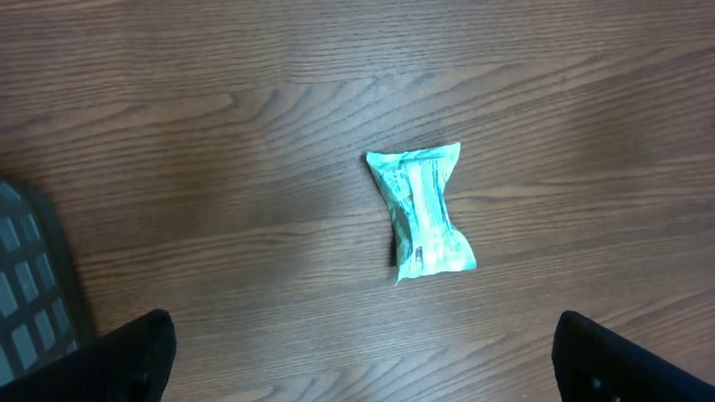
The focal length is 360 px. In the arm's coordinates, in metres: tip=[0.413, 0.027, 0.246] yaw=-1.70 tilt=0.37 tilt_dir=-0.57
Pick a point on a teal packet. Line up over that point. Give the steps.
Teal packet: at (410, 173)
Going straight down, the gripper lands at: (313, 205)
Gap right in the picture ≈ 0.088 m
Gap up in the picture ≈ 0.032 m
Picture right, in the arm's axes = (cos(yaw), sin(yaw)) = (cos(-1.70), sin(-1.70)) = (-0.129, -0.992)
Picture up, in the arm's axes = (-sin(yaw), cos(yaw)) = (0.992, -0.129)
Move = gap right · picture right + gap up · picture up = 0.088 · (-0.129, -0.992) + 0.032 · (0.992, -0.129) = (0.020, -0.091) m
New position = tip + move = (0.413, 0.027) + (0.020, -0.091) = (0.433, -0.064) m
Length of the move = √(0.020² + (-0.091)²) = 0.093 m
Lined up before the move (within 0.02 m)? 0.093 ≥ 0.02, so no
